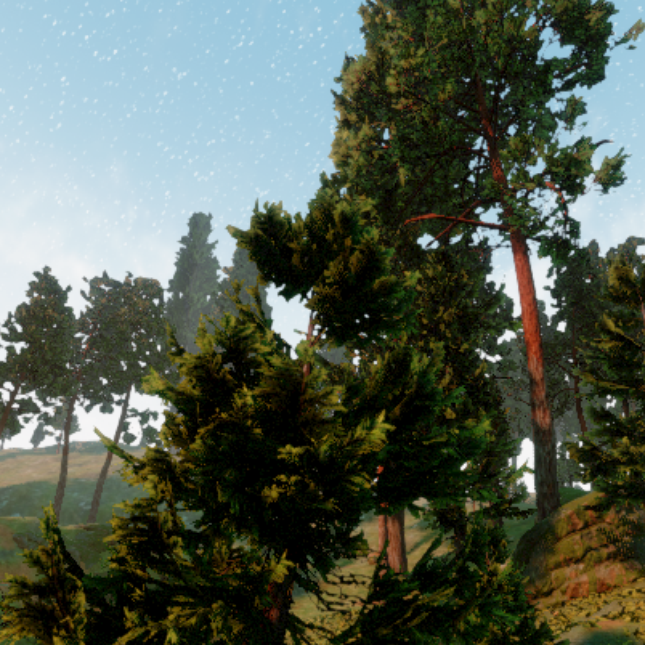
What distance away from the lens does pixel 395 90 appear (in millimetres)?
37620

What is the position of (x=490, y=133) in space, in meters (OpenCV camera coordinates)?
(13.84, -15.07, 42.73)

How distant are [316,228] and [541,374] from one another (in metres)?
31.4

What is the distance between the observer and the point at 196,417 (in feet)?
17.6

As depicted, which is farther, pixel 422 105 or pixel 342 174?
pixel 342 174

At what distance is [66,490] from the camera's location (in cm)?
7811

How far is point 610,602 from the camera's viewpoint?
2206 centimetres

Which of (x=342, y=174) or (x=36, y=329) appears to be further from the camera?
(x=36, y=329)

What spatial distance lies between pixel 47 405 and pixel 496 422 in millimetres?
57623

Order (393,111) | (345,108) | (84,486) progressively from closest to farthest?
(393,111) < (345,108) < (84,486)

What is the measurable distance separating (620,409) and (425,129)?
181 feet

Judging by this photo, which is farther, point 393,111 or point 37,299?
point 37,299

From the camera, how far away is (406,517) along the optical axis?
6564 cm

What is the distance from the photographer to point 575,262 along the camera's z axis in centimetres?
5988

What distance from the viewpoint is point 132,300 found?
77.1 meters

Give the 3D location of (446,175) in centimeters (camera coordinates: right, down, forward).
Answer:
(1167, -1322, 4823)

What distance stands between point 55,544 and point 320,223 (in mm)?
5239

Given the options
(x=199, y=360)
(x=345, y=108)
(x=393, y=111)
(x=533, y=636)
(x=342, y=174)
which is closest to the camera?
(x=199, y=360)

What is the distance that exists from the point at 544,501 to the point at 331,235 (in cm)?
3090

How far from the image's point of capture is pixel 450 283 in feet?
112

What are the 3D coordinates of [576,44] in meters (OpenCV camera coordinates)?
(17.25, -18.47, 35.51)

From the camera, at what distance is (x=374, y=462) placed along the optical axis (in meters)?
5.41

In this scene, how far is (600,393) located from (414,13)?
3875 cm
